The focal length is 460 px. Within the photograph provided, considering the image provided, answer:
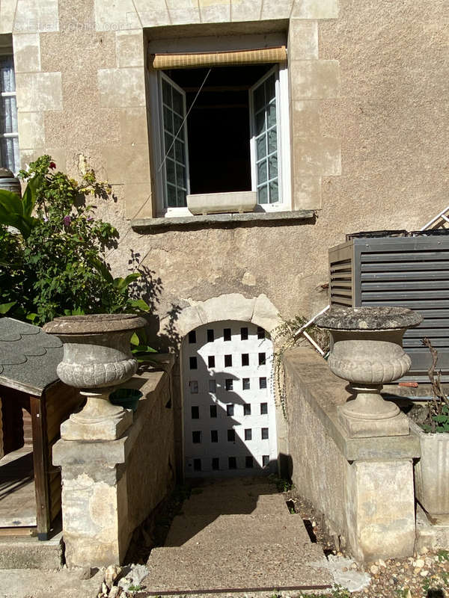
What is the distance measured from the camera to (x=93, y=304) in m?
4.73

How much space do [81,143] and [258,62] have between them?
2.21m

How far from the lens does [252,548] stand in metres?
2.87

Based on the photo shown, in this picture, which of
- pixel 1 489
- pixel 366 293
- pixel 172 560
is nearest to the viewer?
pixel 172 560

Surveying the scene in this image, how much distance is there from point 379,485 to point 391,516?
0.19 metres

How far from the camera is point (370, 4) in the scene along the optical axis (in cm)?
501

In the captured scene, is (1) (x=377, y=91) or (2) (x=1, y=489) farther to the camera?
(1) (x=377, y=91)

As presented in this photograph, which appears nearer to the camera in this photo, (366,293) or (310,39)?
(366,293)

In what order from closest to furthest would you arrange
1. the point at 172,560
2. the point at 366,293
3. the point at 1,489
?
the point at 172,560, the point at 1,489, the point at 366,293

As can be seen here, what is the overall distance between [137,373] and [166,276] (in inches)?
49.0

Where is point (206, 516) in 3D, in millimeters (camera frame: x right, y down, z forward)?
(-148, 1834, 3855)

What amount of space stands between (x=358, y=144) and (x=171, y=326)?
2.93m

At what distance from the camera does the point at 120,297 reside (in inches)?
186

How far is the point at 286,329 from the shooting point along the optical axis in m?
5.21

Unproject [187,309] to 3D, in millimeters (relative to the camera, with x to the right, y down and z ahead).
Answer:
(-424, 116, 5234)

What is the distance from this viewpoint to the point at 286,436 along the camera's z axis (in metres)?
5.35

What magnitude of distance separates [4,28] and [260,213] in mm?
3512

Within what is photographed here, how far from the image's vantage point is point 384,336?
8.51 ft

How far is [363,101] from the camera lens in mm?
5082

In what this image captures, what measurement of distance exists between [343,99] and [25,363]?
4291 millimetres

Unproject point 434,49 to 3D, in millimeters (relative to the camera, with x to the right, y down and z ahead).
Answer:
(2307, -2743, 5023)

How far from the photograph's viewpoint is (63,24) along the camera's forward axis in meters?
5.07

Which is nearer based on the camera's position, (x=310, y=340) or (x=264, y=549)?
(x=264, y=549)
